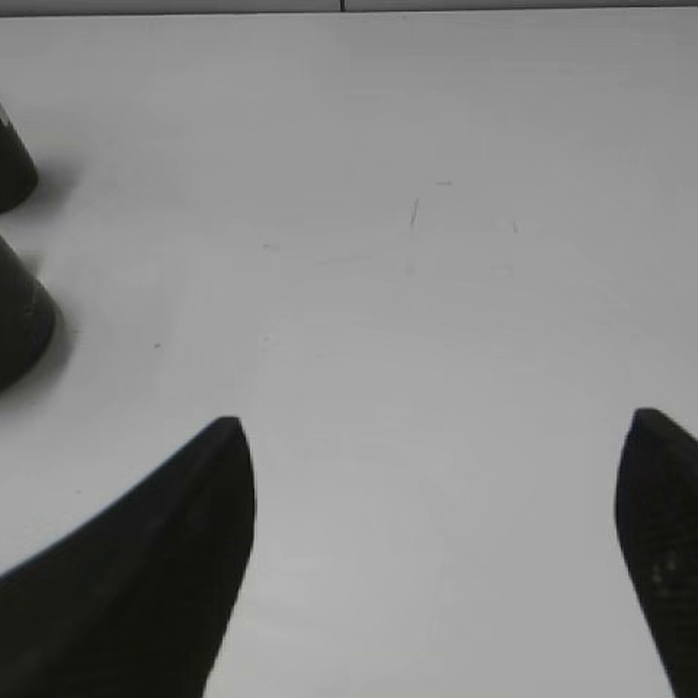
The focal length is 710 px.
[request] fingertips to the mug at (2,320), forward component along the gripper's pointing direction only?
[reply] That'd be 9.2 inches.
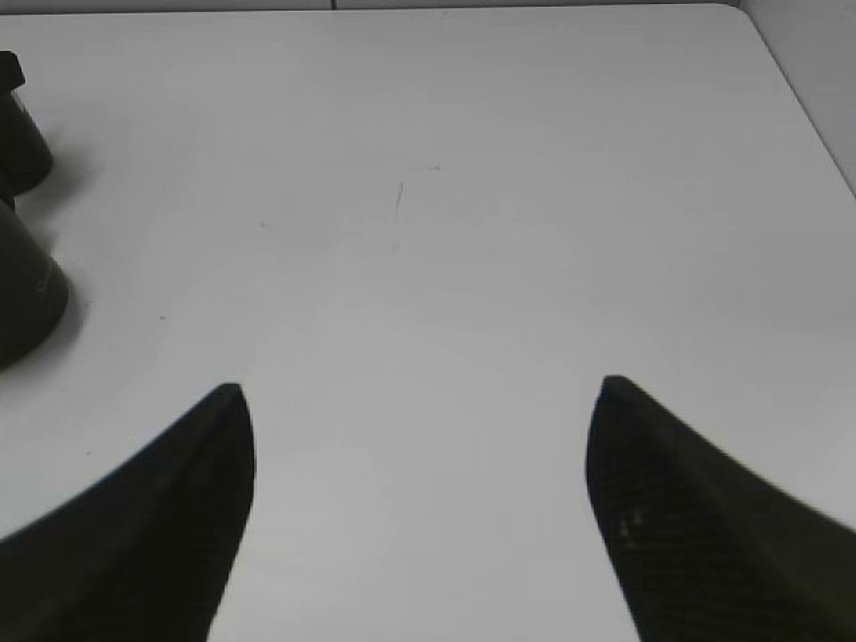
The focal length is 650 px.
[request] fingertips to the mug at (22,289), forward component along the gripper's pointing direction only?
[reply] That'd be 9.3 inches.
